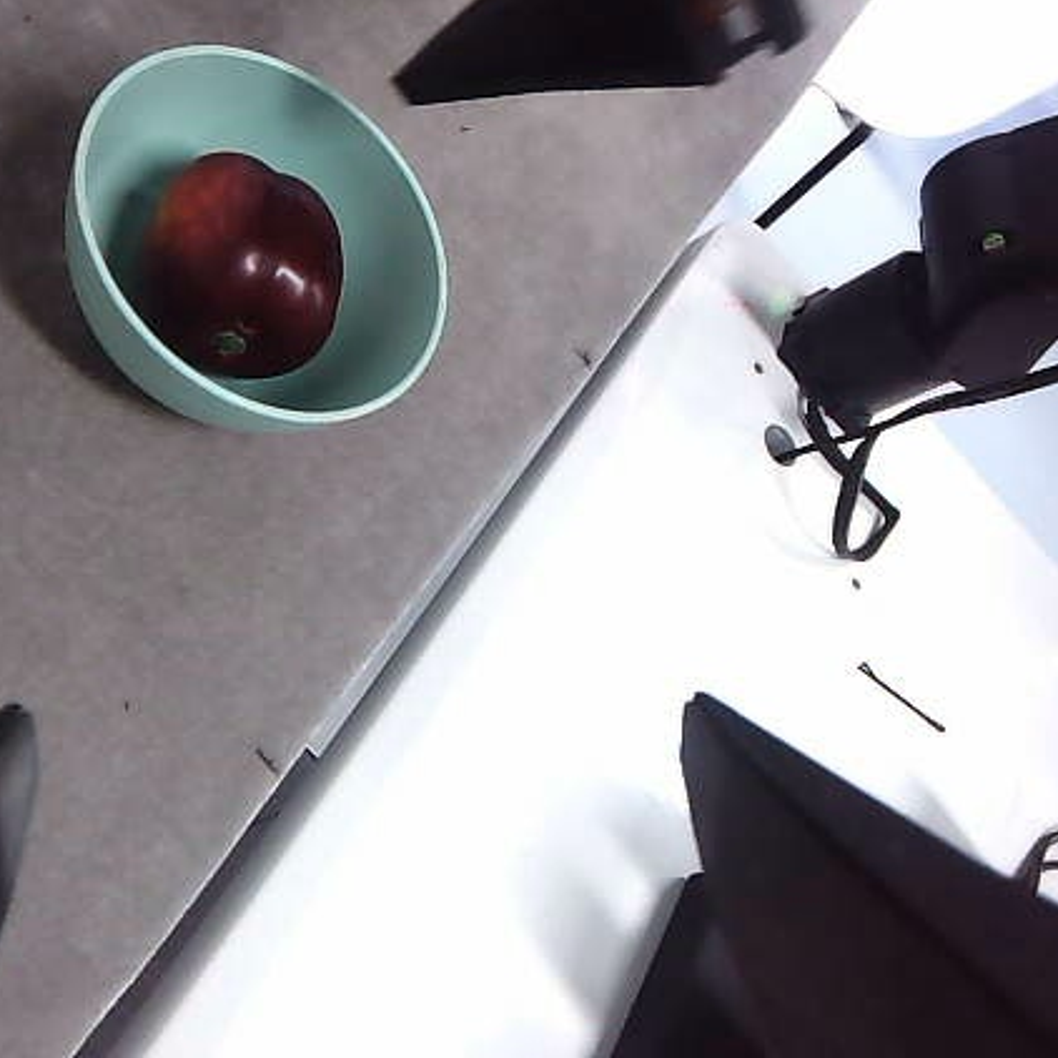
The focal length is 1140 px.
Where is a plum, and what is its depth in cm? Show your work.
Pixel: (249, 264)
Edges: (243, 156), (243, 377)
Size in pixels = 377 − 156 = 221 px
True size ≈ 6.4 cm
Distance from the camera = focal length × true size / size in pixels = 1140 × 6.4 / 221 = 33.0 cm
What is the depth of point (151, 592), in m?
0.334
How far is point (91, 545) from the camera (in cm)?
32.9
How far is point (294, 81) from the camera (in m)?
0.356
